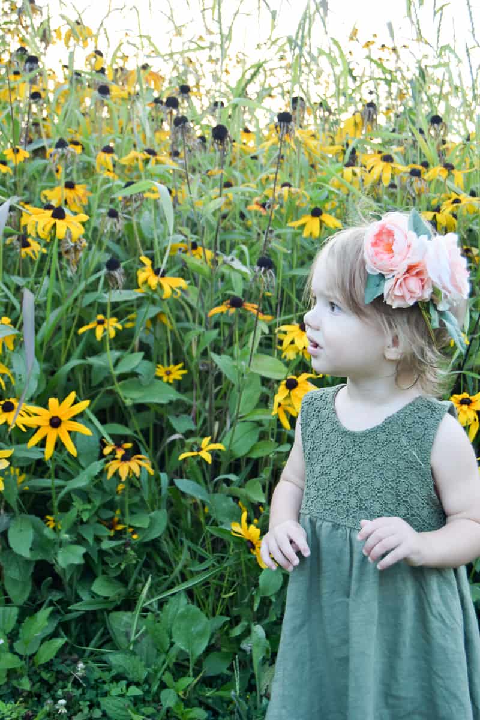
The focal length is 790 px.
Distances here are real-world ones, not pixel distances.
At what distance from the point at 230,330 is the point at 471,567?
695 millimetres

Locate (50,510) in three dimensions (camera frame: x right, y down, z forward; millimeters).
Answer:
(-396, 313, 1643)

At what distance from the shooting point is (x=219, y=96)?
6.61ft

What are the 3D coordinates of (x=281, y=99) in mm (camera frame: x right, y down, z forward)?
(126, -801, 2420)

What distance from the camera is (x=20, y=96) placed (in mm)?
2287

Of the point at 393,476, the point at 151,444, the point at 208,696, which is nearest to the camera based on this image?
the point at 393,476

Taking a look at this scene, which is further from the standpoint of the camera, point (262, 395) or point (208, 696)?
point (262, 395)

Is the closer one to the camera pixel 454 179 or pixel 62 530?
pixel 62 530

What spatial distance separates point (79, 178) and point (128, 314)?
1.76ft

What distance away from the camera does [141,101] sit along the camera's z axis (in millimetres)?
2010

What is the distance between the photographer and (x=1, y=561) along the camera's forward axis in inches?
57.5

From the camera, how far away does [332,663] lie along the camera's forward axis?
110 cm

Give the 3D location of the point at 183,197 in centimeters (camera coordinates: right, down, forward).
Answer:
(-15, -42, 202)

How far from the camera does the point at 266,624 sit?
1461mm

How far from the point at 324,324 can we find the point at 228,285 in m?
0.72

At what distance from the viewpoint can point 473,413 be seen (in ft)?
4.74

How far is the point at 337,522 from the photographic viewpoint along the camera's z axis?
1075 millimetres

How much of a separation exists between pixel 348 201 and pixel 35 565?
3.49 feet

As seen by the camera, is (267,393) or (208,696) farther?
(267,393)

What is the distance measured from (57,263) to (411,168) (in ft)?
3.00

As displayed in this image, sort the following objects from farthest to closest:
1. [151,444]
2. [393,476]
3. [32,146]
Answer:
1. [32,146]
2. [151,444]
3. [393,476]

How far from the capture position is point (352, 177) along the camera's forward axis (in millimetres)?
2012

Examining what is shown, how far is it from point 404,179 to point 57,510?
1261 millimetres
